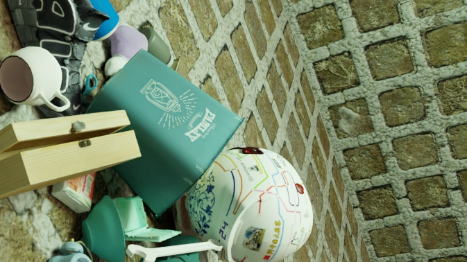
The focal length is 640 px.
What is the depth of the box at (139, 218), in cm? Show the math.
Endpoints: (113, 200), (180, 232)
Real size: about 13.7 cm
Size in pixels = sqrt((180 - 113)^2 + (232 - 200)^2) = 74 px
Depth = focal length * real size / size in pixels = 640 * 13.7 / 74 = 118.5 cm
